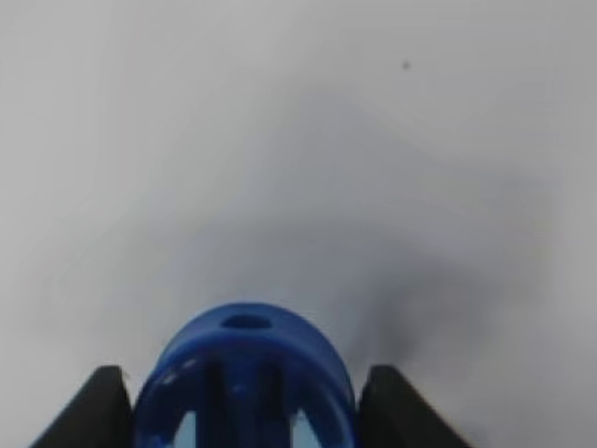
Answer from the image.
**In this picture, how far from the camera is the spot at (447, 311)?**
14.6 centimetres.

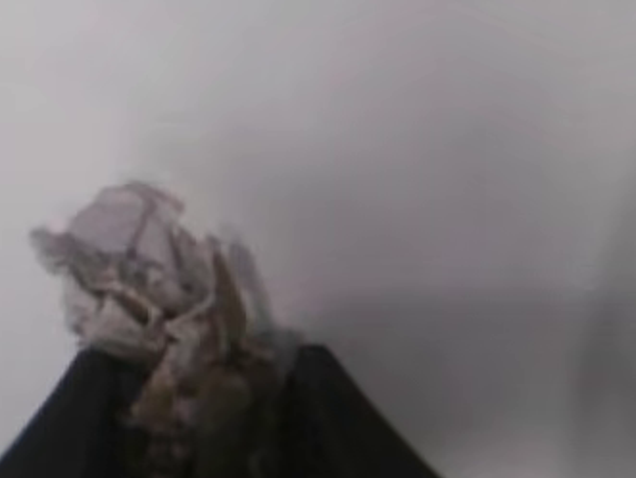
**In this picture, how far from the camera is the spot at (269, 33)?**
12.1 centimetres.

